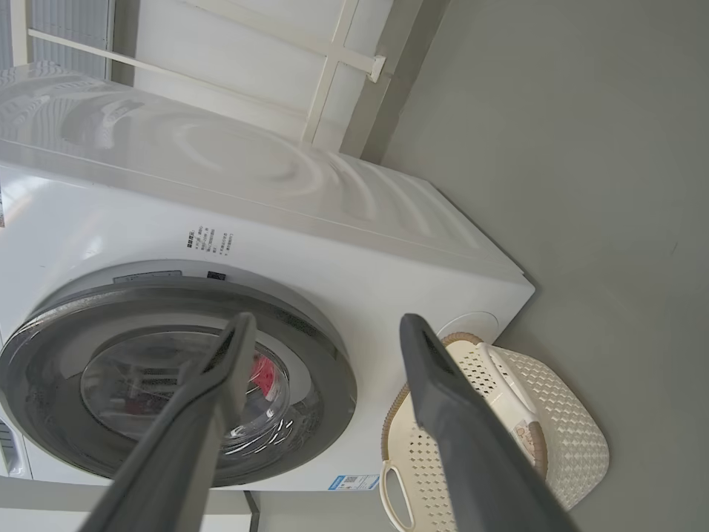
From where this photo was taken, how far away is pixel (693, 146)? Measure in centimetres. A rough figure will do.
41cm
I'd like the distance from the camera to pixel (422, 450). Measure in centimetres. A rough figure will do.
61cm
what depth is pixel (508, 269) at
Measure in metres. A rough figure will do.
0.56m
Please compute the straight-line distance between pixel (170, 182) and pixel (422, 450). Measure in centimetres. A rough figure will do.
55cm
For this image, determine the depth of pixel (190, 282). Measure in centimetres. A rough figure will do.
38cm
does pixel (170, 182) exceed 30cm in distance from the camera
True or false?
true
